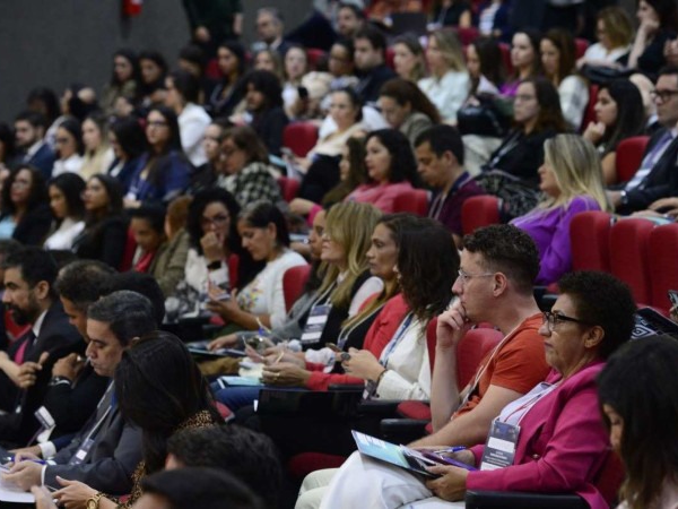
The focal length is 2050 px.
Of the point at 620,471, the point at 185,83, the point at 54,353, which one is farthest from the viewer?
the point at 185,83

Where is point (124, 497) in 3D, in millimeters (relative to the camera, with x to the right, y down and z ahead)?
(-542, 614, 5197)

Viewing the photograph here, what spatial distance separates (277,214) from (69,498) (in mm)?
3946

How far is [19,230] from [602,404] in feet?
26.8

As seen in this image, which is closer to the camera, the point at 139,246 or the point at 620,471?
the point at 620,471

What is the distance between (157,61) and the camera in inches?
615

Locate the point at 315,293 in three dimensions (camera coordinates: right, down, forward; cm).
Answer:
(-9, 15, 796)

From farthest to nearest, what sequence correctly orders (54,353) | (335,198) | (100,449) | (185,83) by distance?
1. (185,83)
2. (335,198)
3. (54,353)
4. (100,449)

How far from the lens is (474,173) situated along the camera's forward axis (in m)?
10.1

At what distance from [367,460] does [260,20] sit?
11918mm

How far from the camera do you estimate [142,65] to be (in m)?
15.6

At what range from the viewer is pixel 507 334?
5.31 m

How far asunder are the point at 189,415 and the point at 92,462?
95 cm

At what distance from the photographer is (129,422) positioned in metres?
5.30

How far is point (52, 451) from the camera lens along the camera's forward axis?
247 inches

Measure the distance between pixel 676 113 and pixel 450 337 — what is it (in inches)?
137

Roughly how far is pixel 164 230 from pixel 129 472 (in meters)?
4.92

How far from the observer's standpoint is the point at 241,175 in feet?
34.6

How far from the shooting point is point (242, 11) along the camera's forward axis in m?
18.1

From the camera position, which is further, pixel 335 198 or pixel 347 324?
pixel 335 198

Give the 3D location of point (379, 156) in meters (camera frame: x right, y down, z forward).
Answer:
(0.18, -0.45, 9.39)

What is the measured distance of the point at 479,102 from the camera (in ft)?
35.0

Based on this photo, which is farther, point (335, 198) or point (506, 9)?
point (506, 9)
